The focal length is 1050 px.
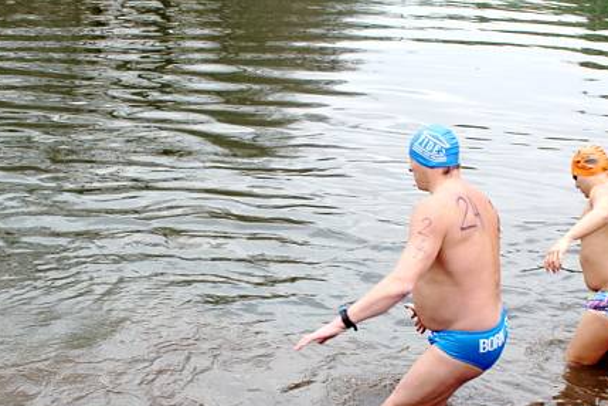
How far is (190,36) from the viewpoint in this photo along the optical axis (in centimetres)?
2183

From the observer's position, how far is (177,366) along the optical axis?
824 centimetres

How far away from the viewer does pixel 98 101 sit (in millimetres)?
16110

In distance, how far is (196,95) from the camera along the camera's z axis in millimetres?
16829

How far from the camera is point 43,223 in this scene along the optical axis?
36.4 ft

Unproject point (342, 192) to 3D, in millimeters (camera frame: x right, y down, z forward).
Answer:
(468, -128, 12907)

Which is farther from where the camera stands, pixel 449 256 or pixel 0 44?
pixel 0 44

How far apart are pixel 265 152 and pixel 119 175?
2.26 metres

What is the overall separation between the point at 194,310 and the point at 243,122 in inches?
259

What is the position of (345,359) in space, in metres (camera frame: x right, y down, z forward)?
(0.34, 1.29, 8.59)

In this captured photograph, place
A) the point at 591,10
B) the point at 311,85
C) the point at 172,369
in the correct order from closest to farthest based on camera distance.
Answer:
the point at 172,369
the point at 311,85
the point at 591,10

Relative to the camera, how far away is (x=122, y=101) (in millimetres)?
16218

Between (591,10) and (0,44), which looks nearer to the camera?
(0,44)

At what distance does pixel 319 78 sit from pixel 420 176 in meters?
12.2

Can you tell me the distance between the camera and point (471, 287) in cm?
687

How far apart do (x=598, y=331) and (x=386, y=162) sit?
6.29 meters

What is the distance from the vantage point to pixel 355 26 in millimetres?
24643

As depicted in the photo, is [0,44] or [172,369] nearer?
[172,369]

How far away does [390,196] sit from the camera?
508 inches

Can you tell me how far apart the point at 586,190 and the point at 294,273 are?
3133mm

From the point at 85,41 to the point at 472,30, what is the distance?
9.53 meters

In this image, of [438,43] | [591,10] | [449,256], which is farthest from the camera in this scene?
[591,10]

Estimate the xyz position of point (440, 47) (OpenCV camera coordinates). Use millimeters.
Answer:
(2931, -3343, 22904)
